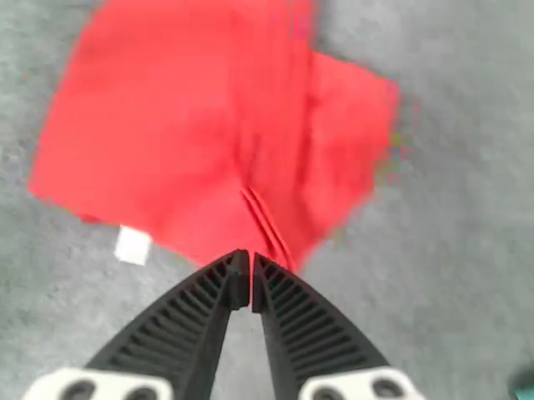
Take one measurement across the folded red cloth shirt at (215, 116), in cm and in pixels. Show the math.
Actual size ≈ 18.6 cm
Edge pixels: (69, 61), (373, 177)
Size in pixels = √((373 − 69)² + (177 − 61)²) = 325 px
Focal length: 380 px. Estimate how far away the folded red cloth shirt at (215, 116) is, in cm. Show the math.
Distance = focal length × actual size / size in pixels = 380 × 18.6 / 325 = 21.7 cm
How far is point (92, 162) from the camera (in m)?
0.212
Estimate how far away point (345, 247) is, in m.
0.238
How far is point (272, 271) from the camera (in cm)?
12.7
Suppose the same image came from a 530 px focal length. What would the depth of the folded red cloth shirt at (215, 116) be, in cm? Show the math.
Distance = focal length × actual size / size in pixels = 530 × 18.6 / 325 = 30.3 cm
